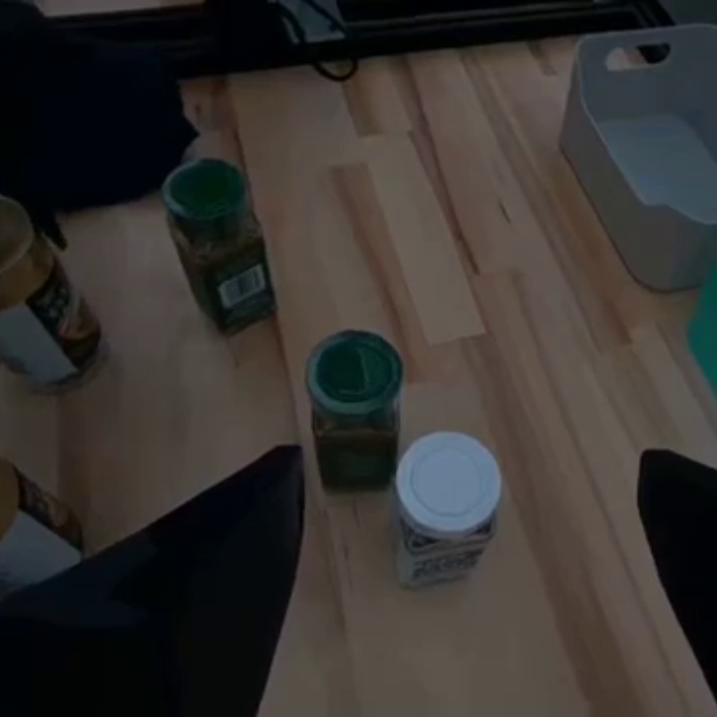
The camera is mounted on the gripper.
the green-topped jar at (357, 365) est. width (millimetres)	39
depth of the green-topped jar at (357, 365) (millimetres)	299
